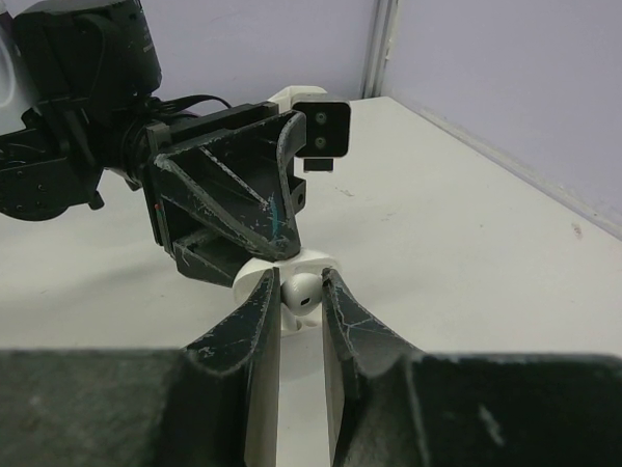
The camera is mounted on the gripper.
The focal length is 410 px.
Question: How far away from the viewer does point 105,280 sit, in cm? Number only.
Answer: 38

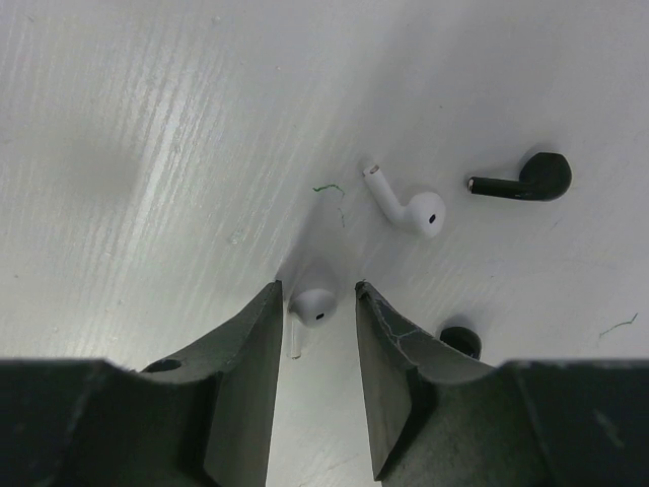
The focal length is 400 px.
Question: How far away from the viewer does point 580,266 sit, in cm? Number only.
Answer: 15

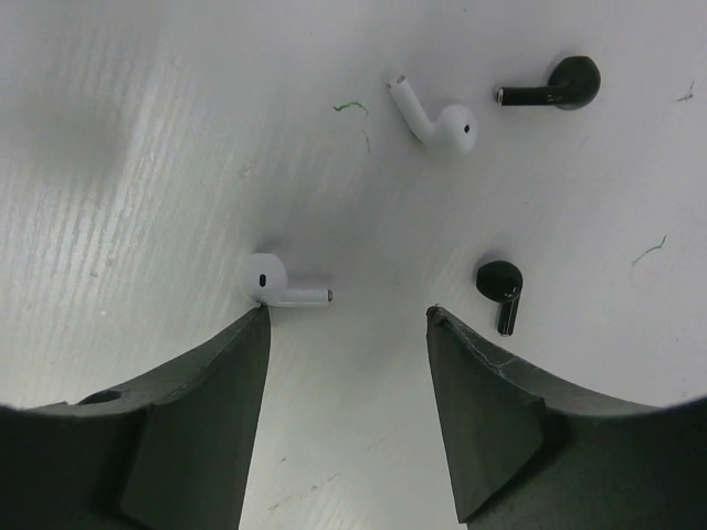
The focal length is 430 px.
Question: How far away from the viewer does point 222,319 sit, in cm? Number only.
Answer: 15

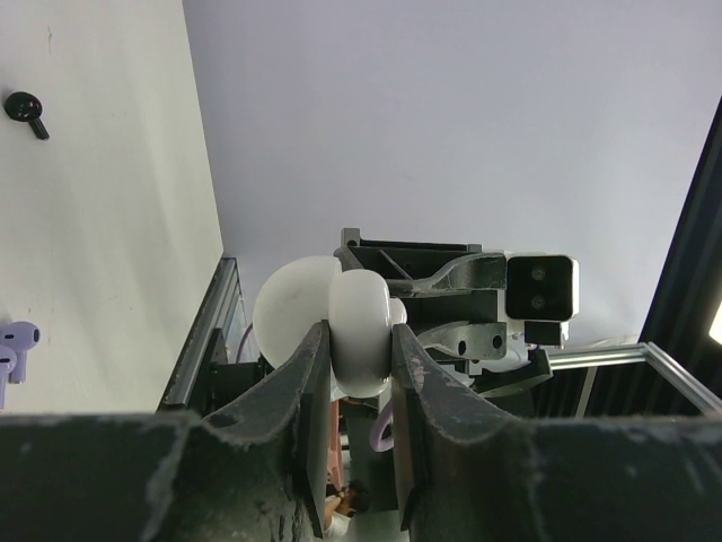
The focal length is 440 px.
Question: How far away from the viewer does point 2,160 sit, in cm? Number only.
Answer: 23

